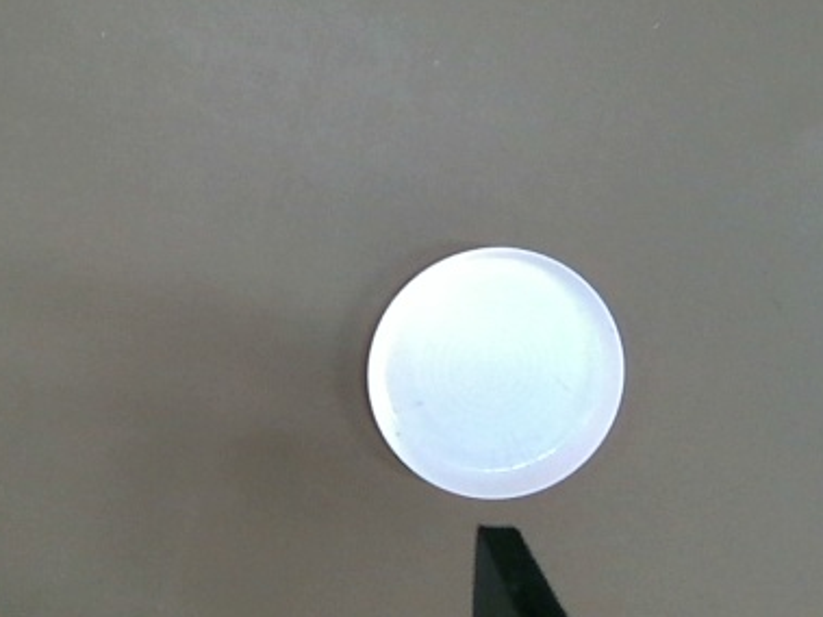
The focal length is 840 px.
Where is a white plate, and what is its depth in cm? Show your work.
Position in the image: (496, 357)
Edges: (368, 373), (622, 373)
Apparent span = 622 - 368 = 254 px
Physical span ≈ 18.5 cm
Distance = focal length × physical span / apparent span = 840 × 18.5 / 254 = 61.2 cm
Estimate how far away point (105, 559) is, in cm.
64.0
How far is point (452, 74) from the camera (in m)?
0.611
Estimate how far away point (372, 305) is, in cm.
62.4
